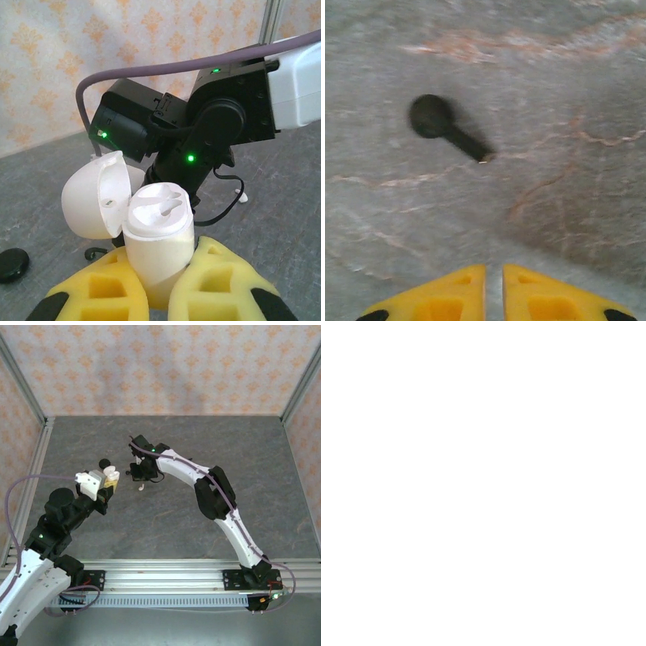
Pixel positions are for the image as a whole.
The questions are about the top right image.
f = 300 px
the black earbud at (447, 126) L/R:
left
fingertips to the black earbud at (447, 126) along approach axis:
0.029 m
